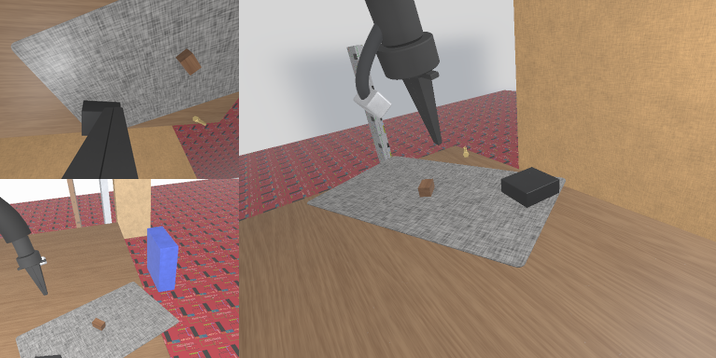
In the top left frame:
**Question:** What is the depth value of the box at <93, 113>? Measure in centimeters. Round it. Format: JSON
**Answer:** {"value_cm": 28}

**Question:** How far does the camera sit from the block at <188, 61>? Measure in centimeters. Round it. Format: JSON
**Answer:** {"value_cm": 23}

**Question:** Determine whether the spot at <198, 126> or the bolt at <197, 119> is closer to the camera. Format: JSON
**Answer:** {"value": "bolt at <197, 119>"}

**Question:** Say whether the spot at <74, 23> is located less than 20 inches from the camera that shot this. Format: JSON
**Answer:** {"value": true}

